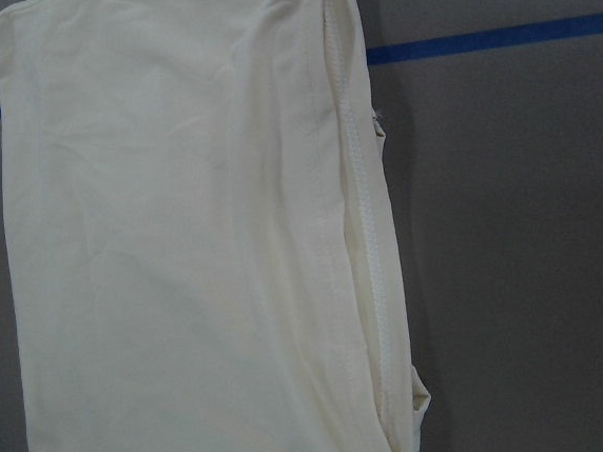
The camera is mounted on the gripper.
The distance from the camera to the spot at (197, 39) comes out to 31.6 cm.
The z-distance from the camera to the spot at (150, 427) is 34.3 cm.
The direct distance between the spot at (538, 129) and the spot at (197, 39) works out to 21.4 cm.
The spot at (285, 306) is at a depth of 30.0 cm.
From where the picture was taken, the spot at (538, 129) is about 25.2 cm away.
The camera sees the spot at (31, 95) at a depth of 36.9 cm.
